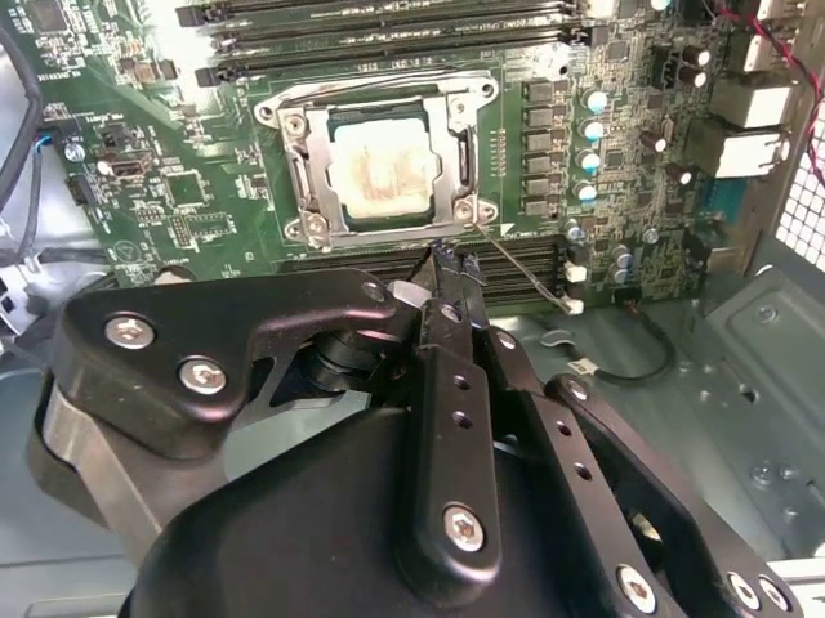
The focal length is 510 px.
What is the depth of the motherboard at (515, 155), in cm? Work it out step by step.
Real span ≈ 30.1 cm
Opposite edges: (62, 155), (781, 155)
Span in pixels = 781 - 62 = 719 px
Distance from the camera = focal length * real span / span in pixels = 510 * 30.1 / 719 = 21.4 cm
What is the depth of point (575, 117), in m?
0.221
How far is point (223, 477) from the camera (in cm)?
7.0
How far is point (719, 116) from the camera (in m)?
0.212
